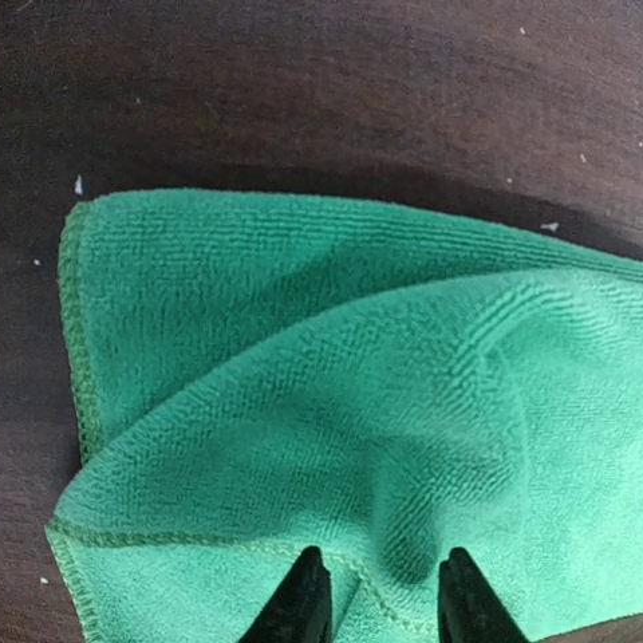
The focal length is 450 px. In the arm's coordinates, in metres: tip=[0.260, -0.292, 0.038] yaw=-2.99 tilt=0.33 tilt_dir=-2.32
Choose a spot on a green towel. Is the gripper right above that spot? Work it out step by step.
Green towel: pixel (385, 385)
Spot straight below the gripper: (384, 567)
Error right in the image ≈ 0.001 m
Error up in the image ≈ 0.043 m
Image right, in the arm's axes = (cos(yaw), sin(yaw)) = (cos(-2.99), sin(-2.99)) = (-0.989, -0.151)
Image up, in the arm's axes = (-sin(yaw), cos(yaw)) = (0.151, -0.989)
Move = error right * image right + error up * image up = 0.001 * (-0.989, -0.151) + 0.043 * (0.151, -0.989) = (0.006, -0.043) m
Goal = tip + move = (0.260, -0.292) + (0.006, -0.043) = (0.266, -0.335) m
Length of the move = sqrt(0.006^2 + (-0.043)^2) = 0.043 m
Lined up (within 0.02 m)? 0.043 >= 0.02, so no
